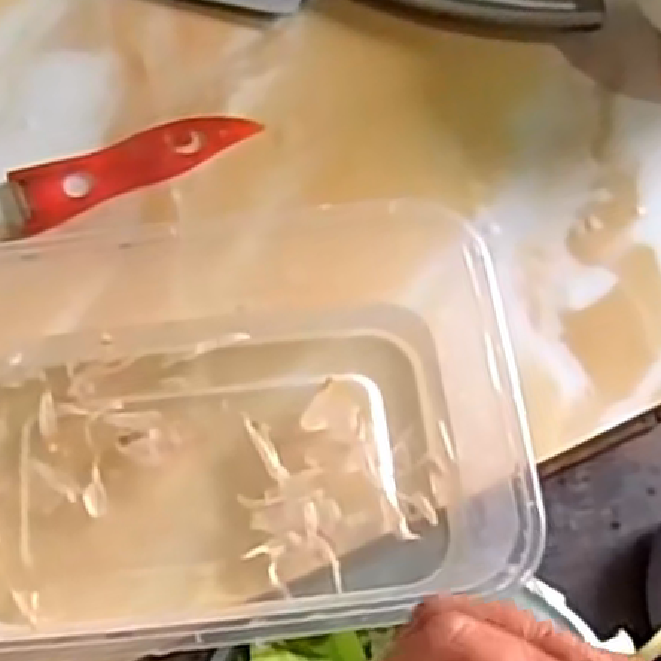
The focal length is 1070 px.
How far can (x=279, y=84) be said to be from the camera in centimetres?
46.0

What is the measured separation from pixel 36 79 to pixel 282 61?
0.110 m

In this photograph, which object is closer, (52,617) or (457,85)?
(52,617)

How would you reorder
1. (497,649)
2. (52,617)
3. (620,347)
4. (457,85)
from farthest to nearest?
(457,85) → (620,347) → (52,617) → (497,649)

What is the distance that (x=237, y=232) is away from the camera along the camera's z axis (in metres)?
0.434

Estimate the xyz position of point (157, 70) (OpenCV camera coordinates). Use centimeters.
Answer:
(-7.7, -11.5, 46.7)

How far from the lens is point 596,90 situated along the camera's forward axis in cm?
46.1

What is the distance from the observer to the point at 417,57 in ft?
1.523

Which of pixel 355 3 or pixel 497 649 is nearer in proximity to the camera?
pixel 497 649

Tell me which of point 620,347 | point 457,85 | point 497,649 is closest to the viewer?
point 497,649

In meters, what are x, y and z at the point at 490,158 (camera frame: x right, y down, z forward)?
(0.066, -0.072, 0.448)

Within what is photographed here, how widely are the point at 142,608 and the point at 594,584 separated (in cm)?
46.8

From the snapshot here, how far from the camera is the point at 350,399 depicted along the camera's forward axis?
386 millimetres

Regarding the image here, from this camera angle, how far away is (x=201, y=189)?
44.2cm

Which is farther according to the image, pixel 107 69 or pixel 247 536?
pixel 107 69

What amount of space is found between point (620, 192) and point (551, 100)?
5.2cm

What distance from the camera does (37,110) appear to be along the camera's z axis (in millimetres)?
460

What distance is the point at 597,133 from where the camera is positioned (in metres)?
0.452

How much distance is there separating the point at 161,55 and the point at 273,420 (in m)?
0.186

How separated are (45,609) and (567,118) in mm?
287

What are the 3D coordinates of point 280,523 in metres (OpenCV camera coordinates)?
(-0.017, 0.066, 0.366)

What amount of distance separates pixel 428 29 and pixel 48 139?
0.565 feet

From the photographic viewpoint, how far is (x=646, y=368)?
40.8 centimetres
